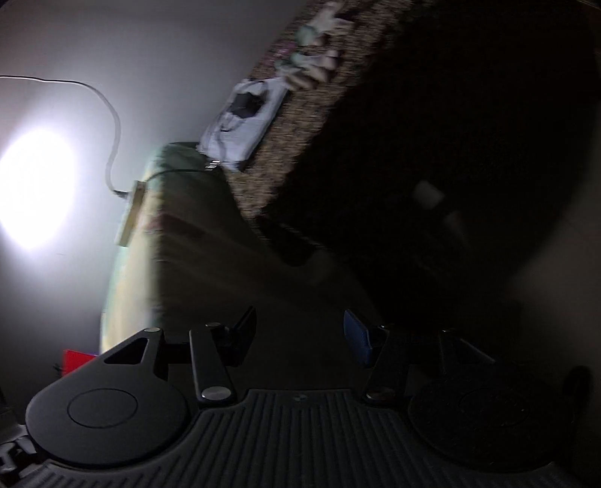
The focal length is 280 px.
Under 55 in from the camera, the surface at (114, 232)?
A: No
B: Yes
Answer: B
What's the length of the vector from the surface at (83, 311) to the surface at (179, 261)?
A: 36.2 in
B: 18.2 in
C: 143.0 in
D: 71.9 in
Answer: A
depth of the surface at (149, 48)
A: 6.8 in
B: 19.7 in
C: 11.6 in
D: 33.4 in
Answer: B
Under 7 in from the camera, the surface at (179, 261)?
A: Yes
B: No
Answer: B
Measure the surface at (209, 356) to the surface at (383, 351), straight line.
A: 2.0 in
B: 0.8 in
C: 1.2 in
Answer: A
